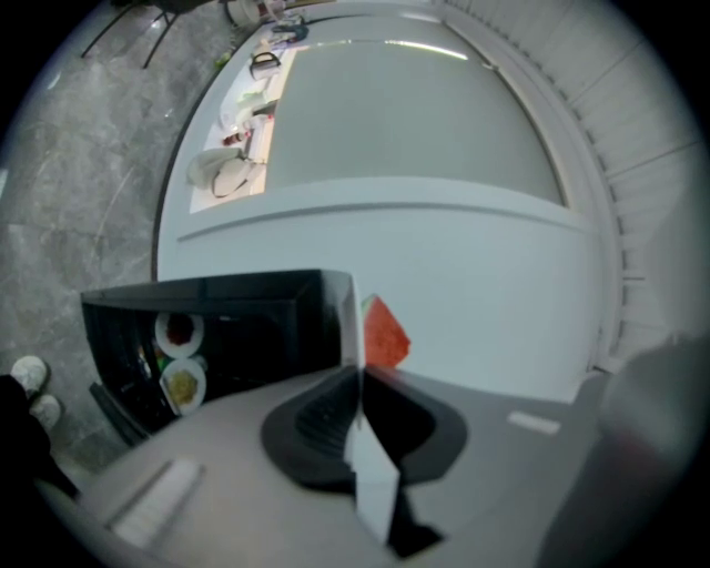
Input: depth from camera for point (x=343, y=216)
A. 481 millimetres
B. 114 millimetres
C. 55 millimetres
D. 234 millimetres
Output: A
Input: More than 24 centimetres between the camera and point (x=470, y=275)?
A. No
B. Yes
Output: B
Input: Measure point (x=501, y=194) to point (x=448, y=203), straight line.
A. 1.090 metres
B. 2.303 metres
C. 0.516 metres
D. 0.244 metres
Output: D
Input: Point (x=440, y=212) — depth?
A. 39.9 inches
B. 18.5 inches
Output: B
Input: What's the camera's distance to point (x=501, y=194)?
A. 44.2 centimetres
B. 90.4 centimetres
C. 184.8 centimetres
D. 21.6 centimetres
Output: A
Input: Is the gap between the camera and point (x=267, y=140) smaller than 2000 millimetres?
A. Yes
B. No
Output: A
